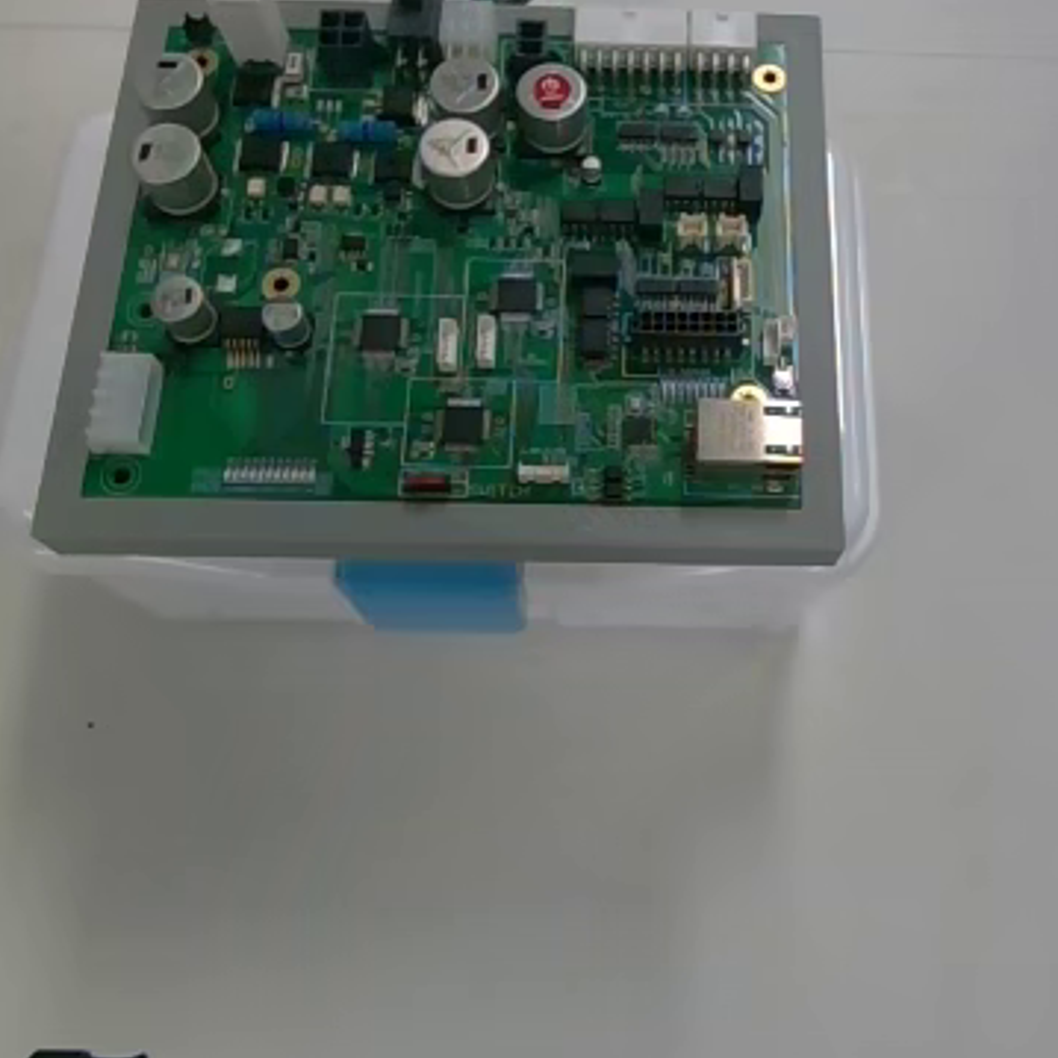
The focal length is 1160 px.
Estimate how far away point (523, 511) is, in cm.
27.5
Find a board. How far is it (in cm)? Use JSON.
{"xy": [608, 316], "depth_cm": 28.8}
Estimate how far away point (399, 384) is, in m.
0.284
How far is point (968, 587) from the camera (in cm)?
42.2
